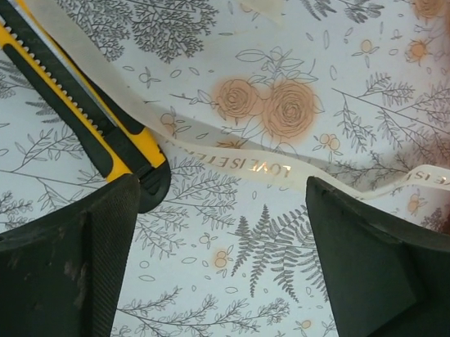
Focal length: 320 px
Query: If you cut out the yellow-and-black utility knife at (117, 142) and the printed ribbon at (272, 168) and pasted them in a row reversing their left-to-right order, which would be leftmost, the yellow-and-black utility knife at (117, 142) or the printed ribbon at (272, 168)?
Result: the printed ribbon
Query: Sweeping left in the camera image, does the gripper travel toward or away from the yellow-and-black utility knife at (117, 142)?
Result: toward
